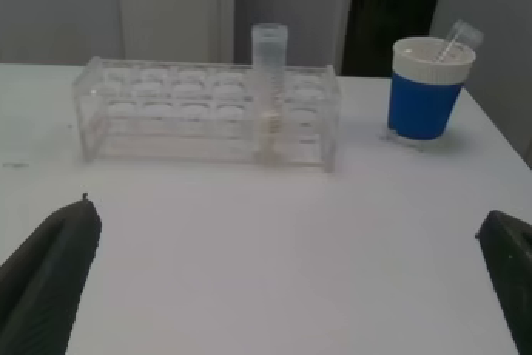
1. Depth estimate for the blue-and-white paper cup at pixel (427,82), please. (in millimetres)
472 mm, roughly.
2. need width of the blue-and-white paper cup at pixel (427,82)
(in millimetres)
I'd say 62 mm.
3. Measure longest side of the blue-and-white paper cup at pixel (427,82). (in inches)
Around 4.0 in, longest side.
